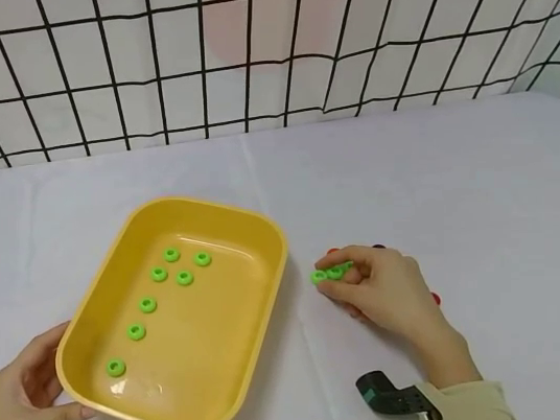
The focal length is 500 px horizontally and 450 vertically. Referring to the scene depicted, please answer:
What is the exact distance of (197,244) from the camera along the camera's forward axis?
0.54 meters

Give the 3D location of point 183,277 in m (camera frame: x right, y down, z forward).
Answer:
(-0.099, 0.078, 0.513)

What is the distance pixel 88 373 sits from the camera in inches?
17.05

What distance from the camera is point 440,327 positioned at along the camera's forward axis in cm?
45.1

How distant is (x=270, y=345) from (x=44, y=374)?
214 millimetres

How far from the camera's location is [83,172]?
1.984 ft

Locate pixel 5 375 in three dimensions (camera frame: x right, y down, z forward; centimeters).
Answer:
(-22.4, 15.3, 37.6)

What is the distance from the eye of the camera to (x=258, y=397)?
0.46 metres

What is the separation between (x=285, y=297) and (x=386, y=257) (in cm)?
10.8

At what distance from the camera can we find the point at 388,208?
1.969 ft

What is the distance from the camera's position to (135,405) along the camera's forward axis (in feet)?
1.40

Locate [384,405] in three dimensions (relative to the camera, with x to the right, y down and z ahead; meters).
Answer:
(0.086, 0.182, 0.444)

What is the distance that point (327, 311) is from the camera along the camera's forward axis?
20.25 inches

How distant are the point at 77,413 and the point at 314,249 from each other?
30.0 cm

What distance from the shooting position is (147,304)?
489 millimetres
